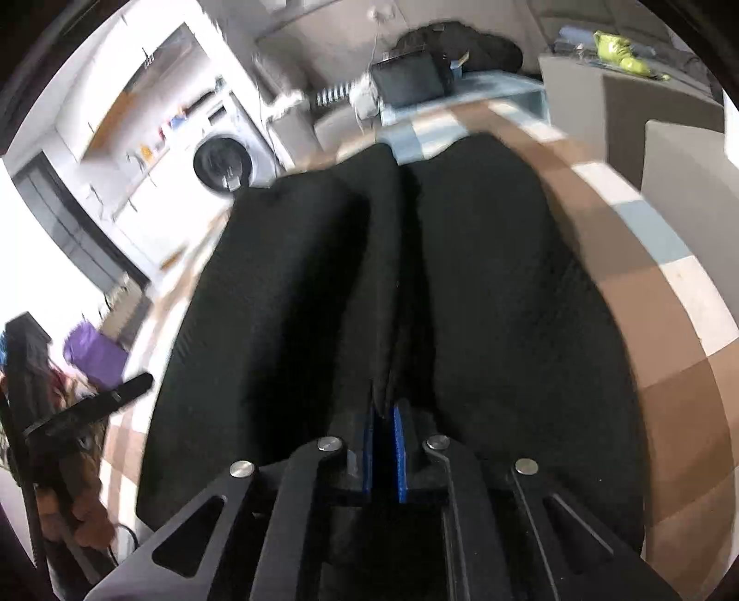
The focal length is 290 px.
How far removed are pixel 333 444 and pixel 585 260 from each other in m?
0.172

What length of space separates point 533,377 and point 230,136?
88.87 inches

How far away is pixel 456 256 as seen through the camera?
16.5 cm

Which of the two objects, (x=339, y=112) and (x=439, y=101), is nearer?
(x=439, y=101)

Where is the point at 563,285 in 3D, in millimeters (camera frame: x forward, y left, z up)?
(125, -98, 18)

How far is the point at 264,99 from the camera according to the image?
1.472 m

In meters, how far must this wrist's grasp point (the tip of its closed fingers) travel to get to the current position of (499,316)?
0.071

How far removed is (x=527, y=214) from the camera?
0.154 metres

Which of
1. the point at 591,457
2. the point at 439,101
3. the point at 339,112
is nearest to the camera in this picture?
the point at 591,457

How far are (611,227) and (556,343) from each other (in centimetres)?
11.5

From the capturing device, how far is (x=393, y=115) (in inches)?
32.20

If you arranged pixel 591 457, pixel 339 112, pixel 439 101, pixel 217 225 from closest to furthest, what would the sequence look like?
pixel 591 457 < pixel 217 225 < pixel 439 101 < pixel 339 112

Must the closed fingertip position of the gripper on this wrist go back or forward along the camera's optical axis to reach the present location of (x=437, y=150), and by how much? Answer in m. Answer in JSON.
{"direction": "forward", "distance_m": 0.169}

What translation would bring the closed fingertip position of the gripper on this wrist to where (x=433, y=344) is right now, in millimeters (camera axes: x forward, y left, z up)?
(12, -27, 24)

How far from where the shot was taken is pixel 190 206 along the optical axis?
1977 millimetres

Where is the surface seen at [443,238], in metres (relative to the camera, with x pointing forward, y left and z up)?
(0.177, -0.043, 0.054)

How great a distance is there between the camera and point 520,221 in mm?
154

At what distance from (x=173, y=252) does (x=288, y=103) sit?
2000mm

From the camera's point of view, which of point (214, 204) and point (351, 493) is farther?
point (214, 204)

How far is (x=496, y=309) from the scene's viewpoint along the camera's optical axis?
0.445 feet

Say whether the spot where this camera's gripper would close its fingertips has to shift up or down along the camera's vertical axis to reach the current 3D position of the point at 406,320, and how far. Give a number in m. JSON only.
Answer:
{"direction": "up", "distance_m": 0.036}

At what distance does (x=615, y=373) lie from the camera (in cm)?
9.3

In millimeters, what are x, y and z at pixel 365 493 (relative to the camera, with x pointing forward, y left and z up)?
(65, 3, -46)

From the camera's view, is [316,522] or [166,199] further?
[166,199]

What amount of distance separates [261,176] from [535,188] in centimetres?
228.4

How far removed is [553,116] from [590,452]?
969 mm

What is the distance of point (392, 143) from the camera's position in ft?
1.202
